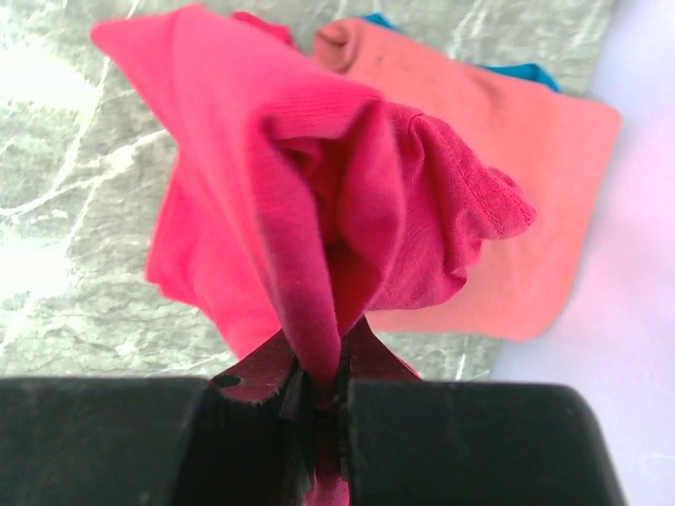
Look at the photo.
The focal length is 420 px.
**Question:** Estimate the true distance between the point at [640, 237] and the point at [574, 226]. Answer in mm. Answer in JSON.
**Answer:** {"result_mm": 52}

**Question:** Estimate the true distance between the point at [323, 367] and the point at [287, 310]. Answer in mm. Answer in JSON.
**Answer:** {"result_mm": 15}

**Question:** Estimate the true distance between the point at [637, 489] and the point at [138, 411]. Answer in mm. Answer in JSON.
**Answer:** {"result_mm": 424}

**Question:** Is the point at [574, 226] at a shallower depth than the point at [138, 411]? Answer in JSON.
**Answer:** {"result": false}

